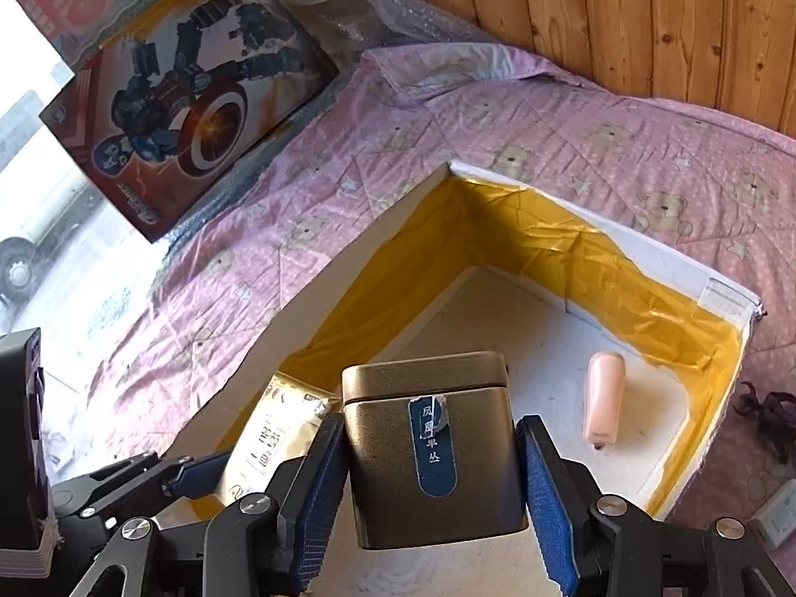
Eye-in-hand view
Toward the gold tin located at (435, 474): must the cream barcode packet shift left or right in the frame? Answer in JSON. -> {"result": "right"}
In the robot's view, is the gold tin located at (435, 474) wider than 2 cm? Answer in JSON. -> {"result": true}
Camera-relative depth: does the cream barcode packet move closer or farther to get to the gold tin located at (435, 474)? Answer in JSON. -> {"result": "closer"}
